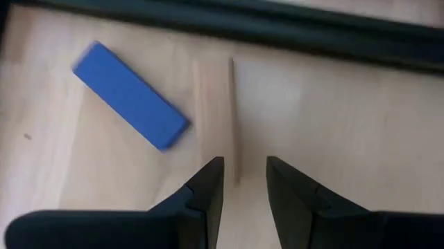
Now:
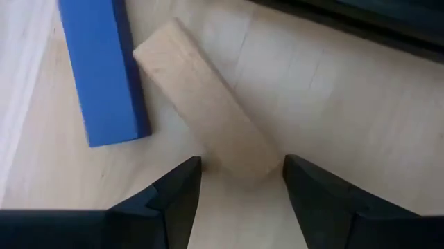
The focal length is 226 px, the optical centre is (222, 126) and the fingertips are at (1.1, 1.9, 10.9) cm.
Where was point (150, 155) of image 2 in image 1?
[172, 165]
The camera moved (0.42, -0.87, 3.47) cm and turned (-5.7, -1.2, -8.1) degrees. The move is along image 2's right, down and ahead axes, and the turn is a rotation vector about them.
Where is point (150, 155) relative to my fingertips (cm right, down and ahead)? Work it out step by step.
Same point in image 1: (172, 165)
Lens distortion: small
Corrected for the turn = (172, 165) rotated by (5.7, 1.2, 8.1) degrees = (174, 135)
Parallax in x = 174 - 150 = 24 px
Pixels from centre = 174 - 222 = -48 px
Depth = (focal length * move right - pixels from centre * move ahead) / parallax = (226 * 0.42 - (-48) * 3.47) / 24 = (94.92 - (-166.56)) / 24 = 261.48 / 24 = 10.9 cm
Right of the camera = (x - centre x) * depth / focal length = (150 - 222) * 10.9 / 226 = -3.5 cm
Down from the camera = (y - centre y) * depth / focal length = (155 - 126) * 10.9 / 226 = 1.4 cm
Offset = (right, down, depth) - fingertips = (-3.5, 1.4, 10.9) - (1.1, 1.9, 10.9) = (-4.6, -0.5, 0.0) cm
Would the fingertips close on that exact spot? maybe
